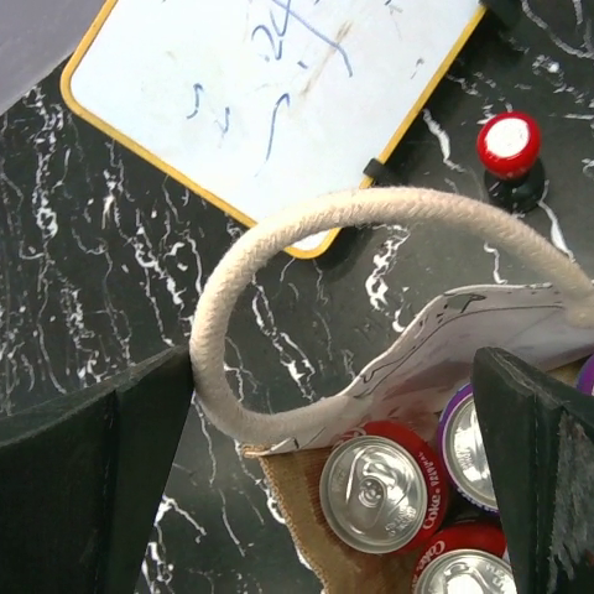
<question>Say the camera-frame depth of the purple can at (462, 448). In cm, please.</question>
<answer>about 22.2 centimetres</answer>
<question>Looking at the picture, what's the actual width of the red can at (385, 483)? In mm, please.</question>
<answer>about 61 millimetres</answer>
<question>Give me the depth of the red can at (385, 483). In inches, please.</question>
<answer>about 9.0 inches</answer>
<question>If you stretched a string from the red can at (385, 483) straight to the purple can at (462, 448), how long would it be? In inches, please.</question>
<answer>about 1.6 inches</answer>
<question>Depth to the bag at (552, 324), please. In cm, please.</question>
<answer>about 22.3 centimetres</answer>
